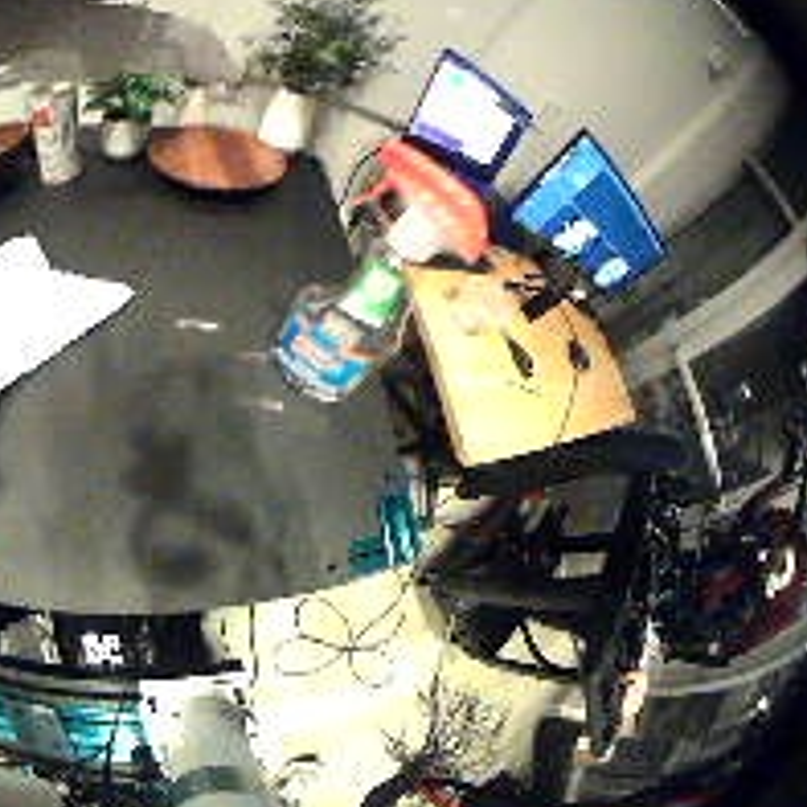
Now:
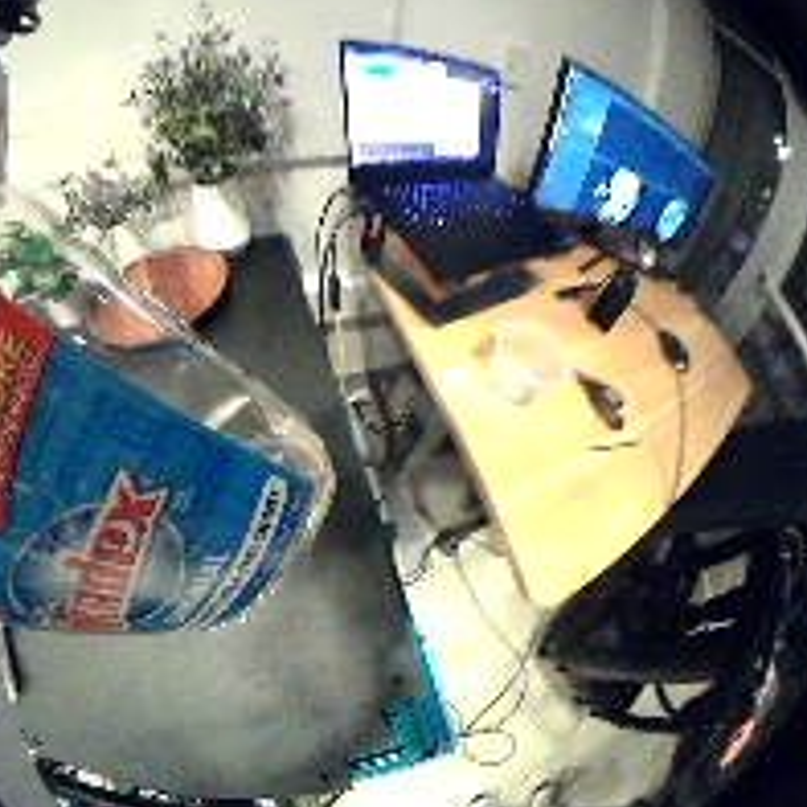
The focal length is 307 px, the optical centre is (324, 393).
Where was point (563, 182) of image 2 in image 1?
[539, 209]
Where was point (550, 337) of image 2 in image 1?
[494, 307]
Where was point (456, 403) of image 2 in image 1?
[428, 314]
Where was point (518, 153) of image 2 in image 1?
[516, 176]
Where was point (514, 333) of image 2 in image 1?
[471, 293]
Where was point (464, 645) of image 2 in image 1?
hidden
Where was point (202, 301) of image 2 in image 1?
[258, 178]
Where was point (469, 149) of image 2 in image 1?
[484, 158]
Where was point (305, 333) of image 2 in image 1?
[328, 235]
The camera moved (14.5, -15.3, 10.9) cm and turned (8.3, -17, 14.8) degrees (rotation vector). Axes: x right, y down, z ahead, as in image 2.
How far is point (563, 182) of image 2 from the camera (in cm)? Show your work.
In image 1: (539, 209)
Lens distortion: too large to triangulate
Estimated depth: about 49.8 cm
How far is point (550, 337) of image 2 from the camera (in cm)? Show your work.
In image 1: (494, 307)
Lens distortion: too large to triangulate
Estimated depth: about 39.1 cm
